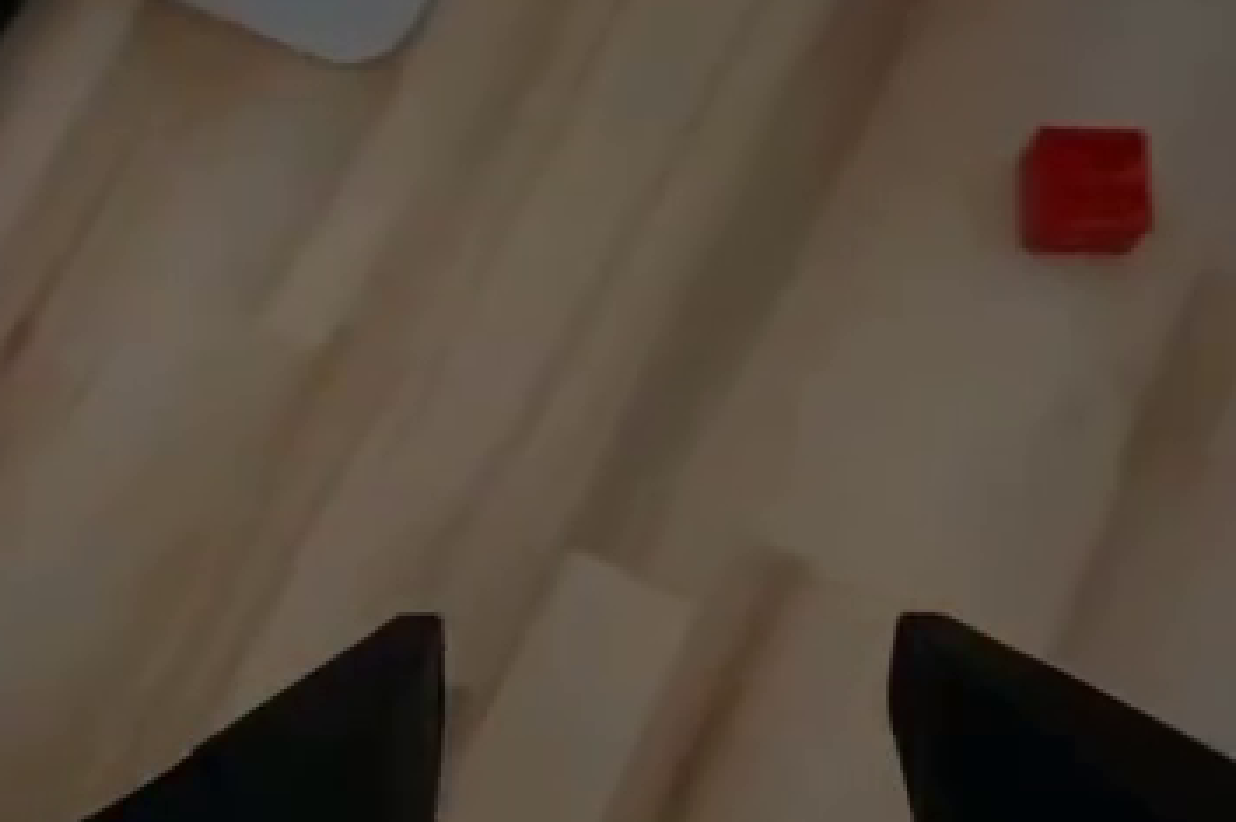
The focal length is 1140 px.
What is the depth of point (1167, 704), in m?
0.317
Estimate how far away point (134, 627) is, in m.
0.334
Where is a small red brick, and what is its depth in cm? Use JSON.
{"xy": [1087, 190], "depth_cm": 33.1}
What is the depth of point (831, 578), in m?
0.328
